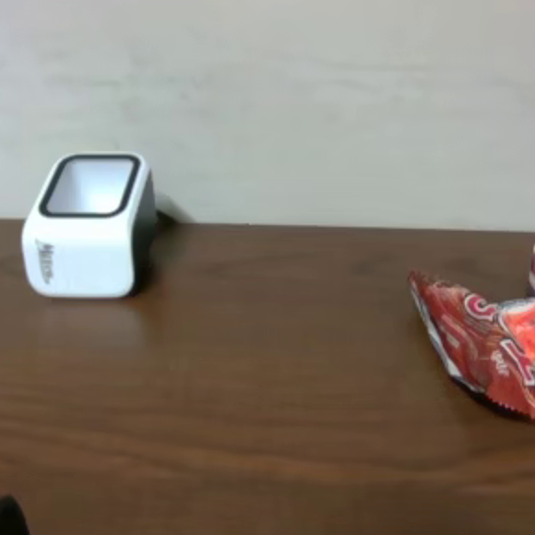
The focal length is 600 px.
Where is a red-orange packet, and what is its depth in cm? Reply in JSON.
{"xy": [487, 364], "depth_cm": 36.2}
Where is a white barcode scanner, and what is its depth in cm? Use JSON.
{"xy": [89, 227], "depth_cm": 45.4}
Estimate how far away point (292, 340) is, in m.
0.442
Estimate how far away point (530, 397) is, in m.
0.344
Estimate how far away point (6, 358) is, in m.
0.420
